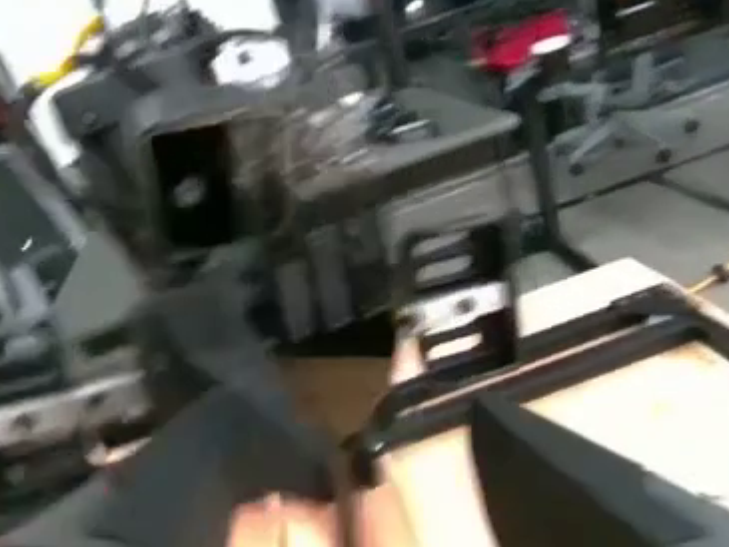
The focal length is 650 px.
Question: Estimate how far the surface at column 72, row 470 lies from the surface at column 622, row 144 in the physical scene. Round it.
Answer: 371 centimetres

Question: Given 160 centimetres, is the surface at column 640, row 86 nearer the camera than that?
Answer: no

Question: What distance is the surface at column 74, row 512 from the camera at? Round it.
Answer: 6 centimetres

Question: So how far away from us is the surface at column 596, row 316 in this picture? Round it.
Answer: 66 centimetres

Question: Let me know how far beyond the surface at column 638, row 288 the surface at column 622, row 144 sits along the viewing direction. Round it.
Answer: 284 centimetres

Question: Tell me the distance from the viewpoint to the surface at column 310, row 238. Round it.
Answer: 20 centimetres

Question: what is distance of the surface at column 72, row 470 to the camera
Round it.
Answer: 19 centimetres

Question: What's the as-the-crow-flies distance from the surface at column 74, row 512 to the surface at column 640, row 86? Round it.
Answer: 361 centimetres

